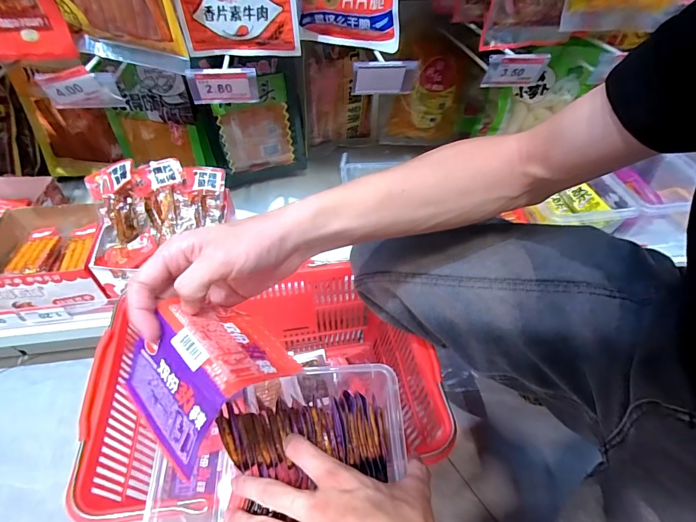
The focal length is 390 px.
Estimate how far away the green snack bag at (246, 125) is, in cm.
75.6
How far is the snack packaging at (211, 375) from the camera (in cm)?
27.5
